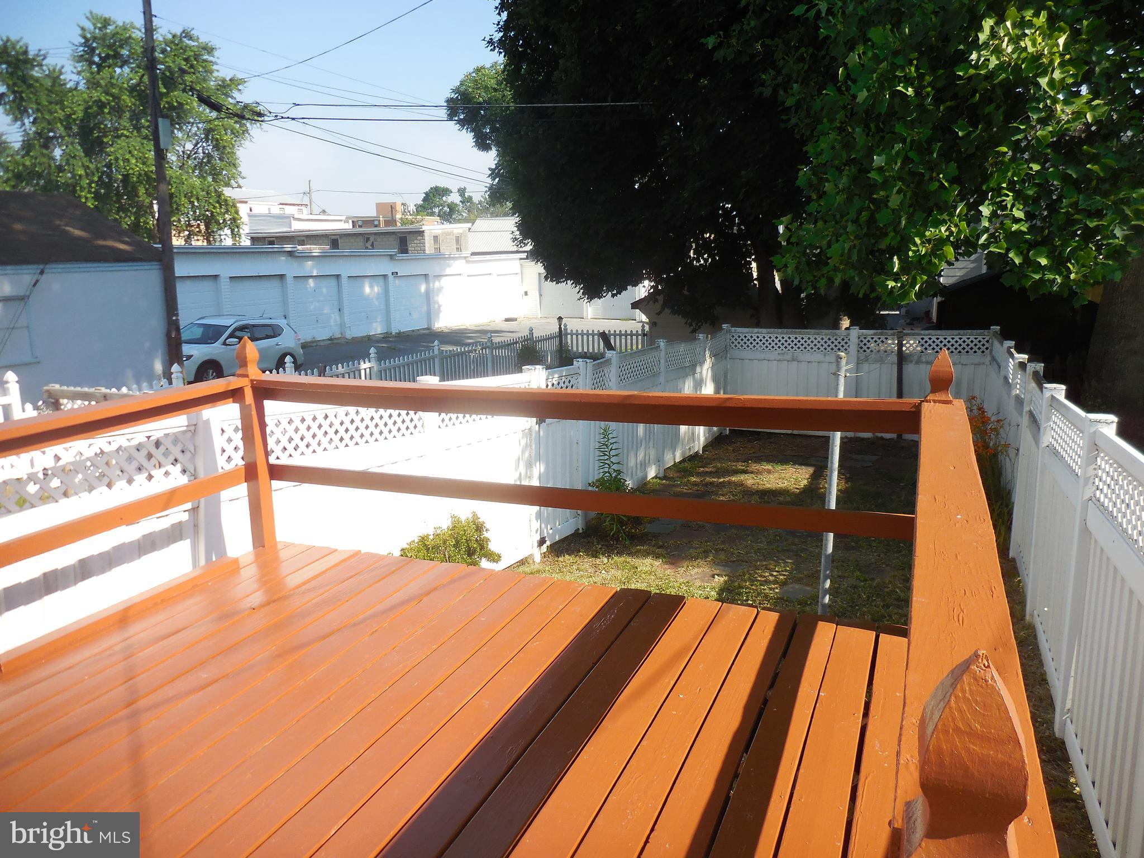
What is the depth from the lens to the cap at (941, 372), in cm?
294.3
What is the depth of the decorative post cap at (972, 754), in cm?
77.2
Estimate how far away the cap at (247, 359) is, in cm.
403.6
